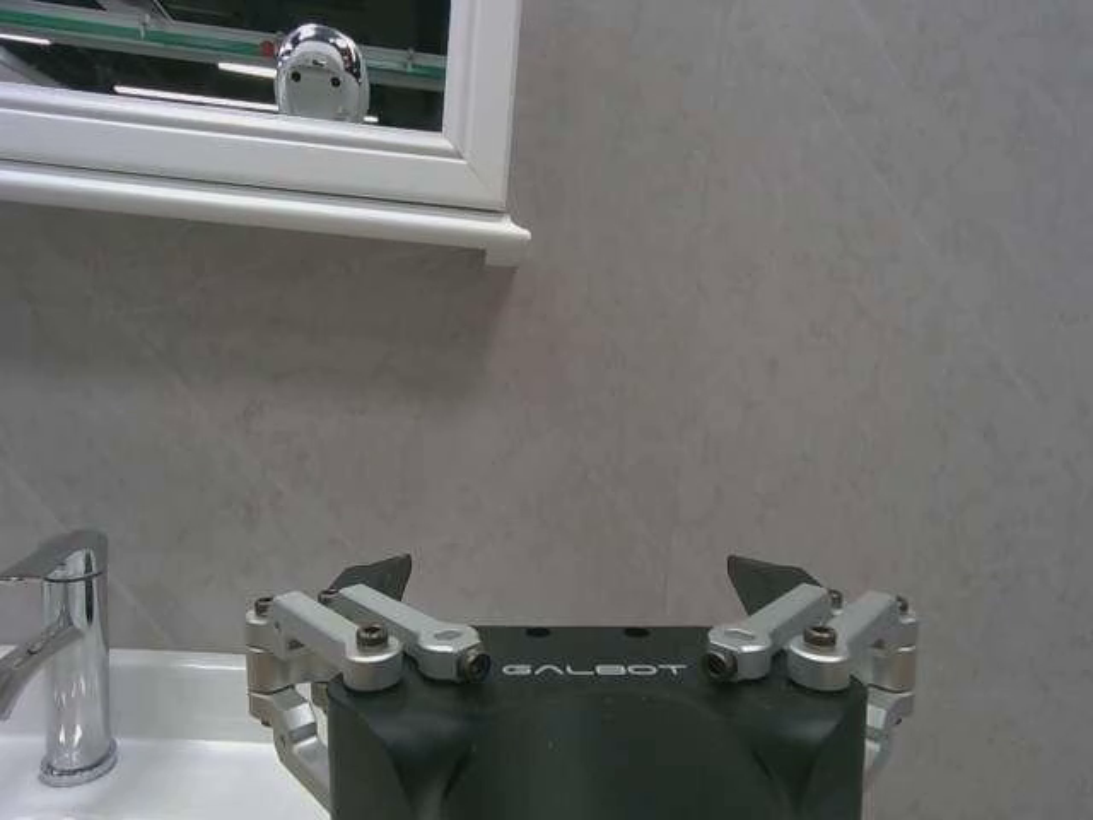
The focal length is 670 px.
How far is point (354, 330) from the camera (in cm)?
54.8
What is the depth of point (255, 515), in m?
0.56
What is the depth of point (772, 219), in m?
0.56
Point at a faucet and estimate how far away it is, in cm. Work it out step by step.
Position in the image: (70, 648)
Opposite edges: (49, 540), (61, 784)
Span in the image = sqrt((61 - 49)^2 + (784 - 540)^2) = 244 px
True span ≈ 18.5 cm
Depth = focal length * true span / span in the image = 670 * 18.5 / 244 = 50.8 cm
